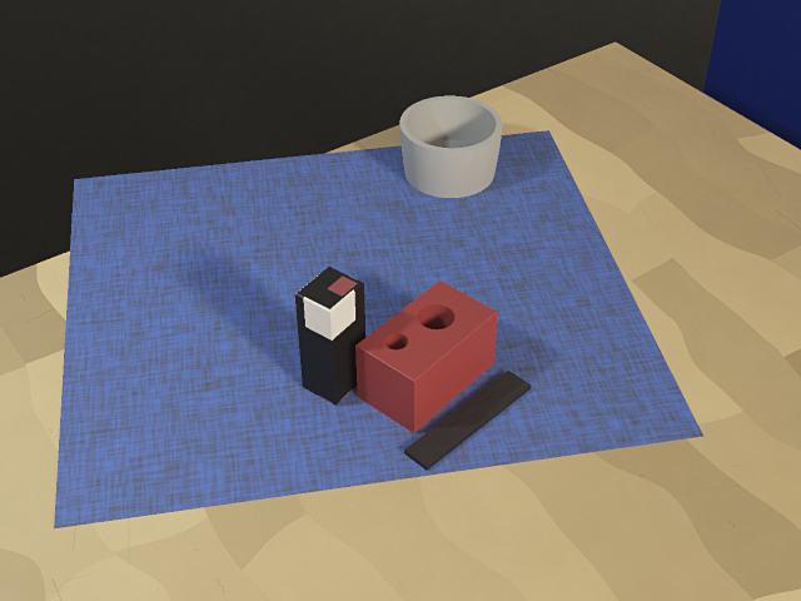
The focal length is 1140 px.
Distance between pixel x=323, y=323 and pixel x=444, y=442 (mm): 94
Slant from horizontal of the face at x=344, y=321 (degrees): 90
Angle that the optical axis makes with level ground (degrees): 41
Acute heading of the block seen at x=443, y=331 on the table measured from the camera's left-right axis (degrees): 49
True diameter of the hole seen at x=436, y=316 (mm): 21
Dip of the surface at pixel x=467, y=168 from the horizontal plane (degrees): 86
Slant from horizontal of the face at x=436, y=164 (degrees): 86
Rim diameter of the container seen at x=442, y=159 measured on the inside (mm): 63
